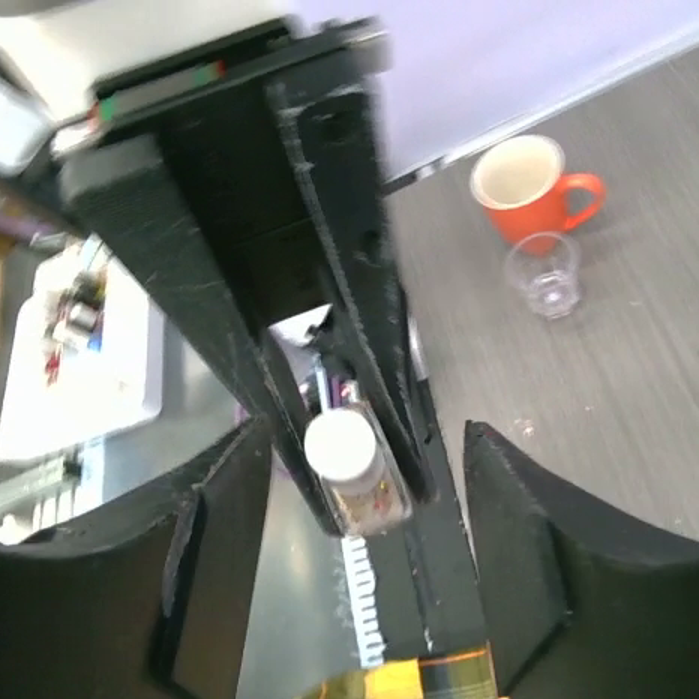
1. Measure how far the white cap at (339, 435) is from the gripper's fingertips. Answer in a sentence.
Measured at the fingertips, my distance to the white cap at (339, 435) is 0.022 metres.
